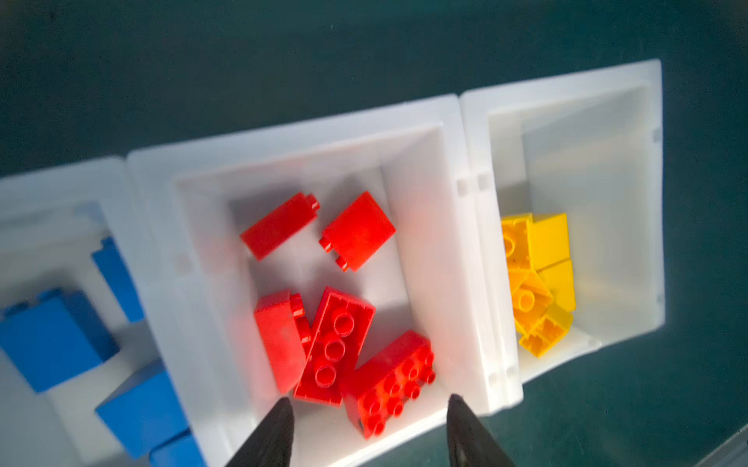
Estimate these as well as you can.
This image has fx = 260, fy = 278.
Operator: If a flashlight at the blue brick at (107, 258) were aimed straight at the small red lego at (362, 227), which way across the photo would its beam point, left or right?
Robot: Right.
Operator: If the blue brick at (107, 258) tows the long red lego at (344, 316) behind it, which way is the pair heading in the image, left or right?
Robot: Left.
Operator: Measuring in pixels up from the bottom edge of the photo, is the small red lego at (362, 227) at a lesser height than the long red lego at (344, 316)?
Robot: No.
